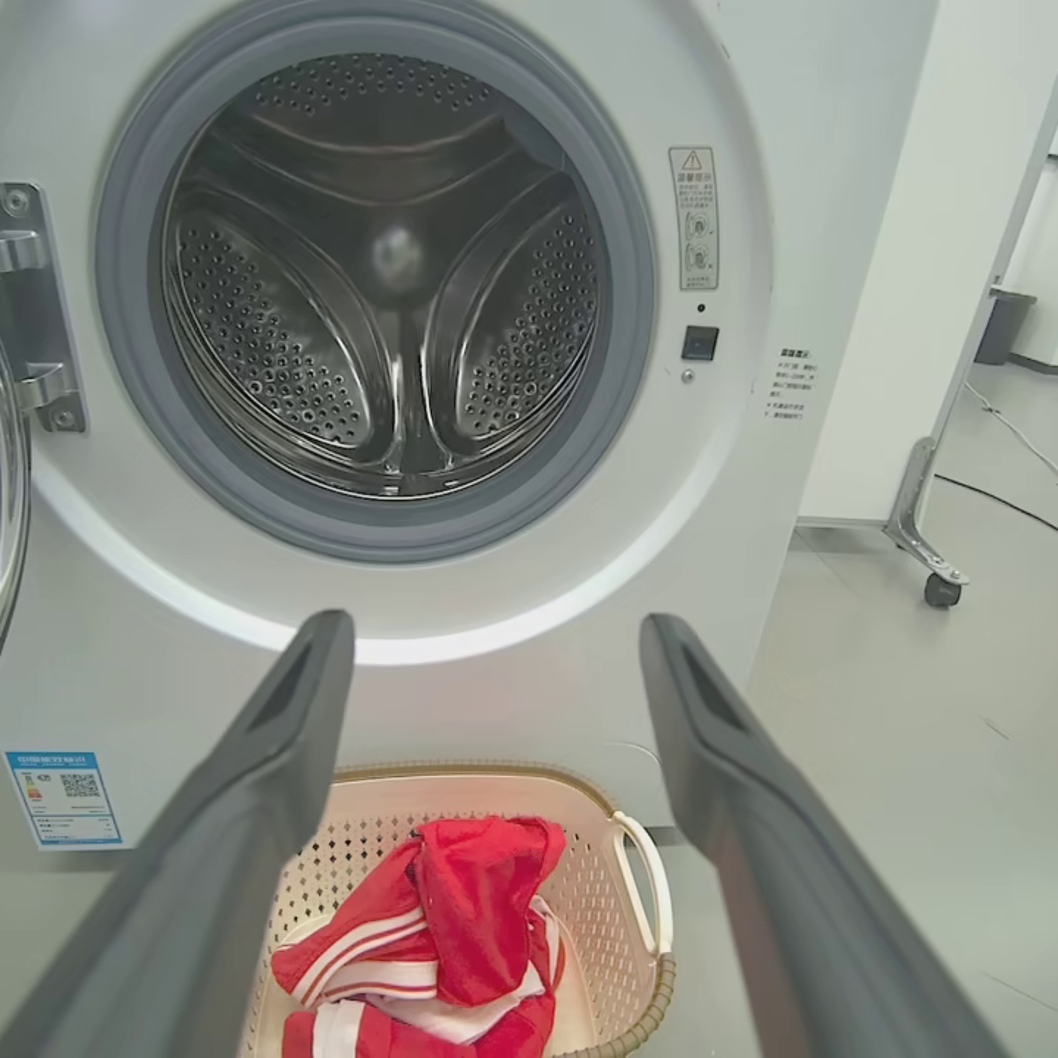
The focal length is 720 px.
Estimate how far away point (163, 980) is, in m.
0.058
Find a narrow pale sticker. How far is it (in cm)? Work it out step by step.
Pixel: (691, 216)
Edge pixels: (691, 147), (702, 289)
Size in pixels = sqrt((702 - 691)**2 + (289 - 147)**2) = 142 px
True size ~ 7.7 cm
Depth = focal length * true size / size in pixels = 720 * 7.7 / 142 = 39.0 cm
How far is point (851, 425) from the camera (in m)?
1.123
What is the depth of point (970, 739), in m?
0.852
